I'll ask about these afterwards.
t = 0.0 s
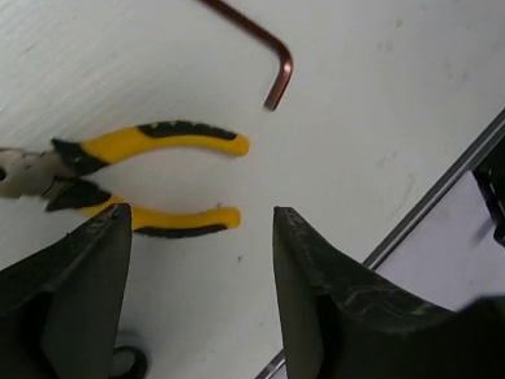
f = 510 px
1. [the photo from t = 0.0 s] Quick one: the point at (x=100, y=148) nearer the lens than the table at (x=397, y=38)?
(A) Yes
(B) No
A
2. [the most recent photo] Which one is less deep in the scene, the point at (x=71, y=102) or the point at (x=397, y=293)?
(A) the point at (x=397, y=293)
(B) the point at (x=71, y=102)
A
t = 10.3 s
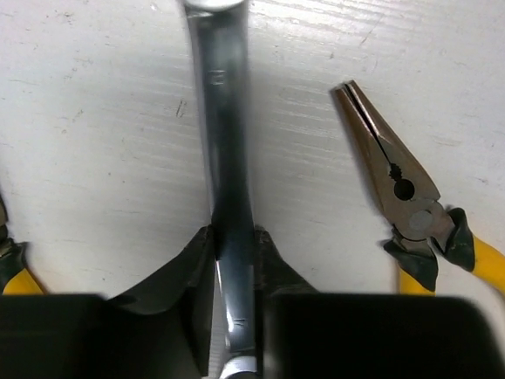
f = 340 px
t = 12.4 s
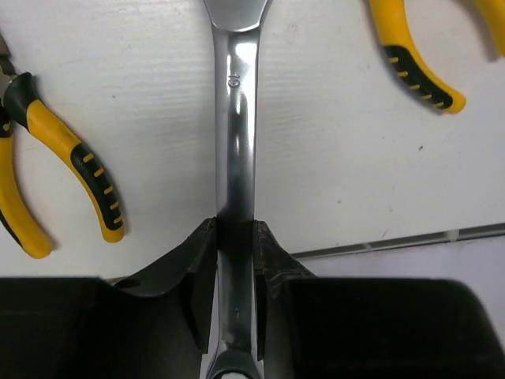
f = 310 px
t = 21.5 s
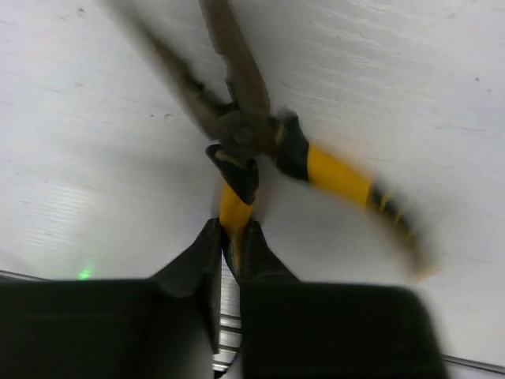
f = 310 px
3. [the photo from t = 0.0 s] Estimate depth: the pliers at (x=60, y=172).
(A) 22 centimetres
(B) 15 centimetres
A
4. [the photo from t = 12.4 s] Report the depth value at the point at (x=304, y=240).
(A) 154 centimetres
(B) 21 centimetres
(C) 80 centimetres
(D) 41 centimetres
B
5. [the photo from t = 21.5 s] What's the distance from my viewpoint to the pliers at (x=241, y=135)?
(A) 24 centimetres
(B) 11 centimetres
B
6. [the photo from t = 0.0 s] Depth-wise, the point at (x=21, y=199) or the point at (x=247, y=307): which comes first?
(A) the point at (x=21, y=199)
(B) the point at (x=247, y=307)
A
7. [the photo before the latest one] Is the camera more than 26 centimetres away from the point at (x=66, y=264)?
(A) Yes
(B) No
B
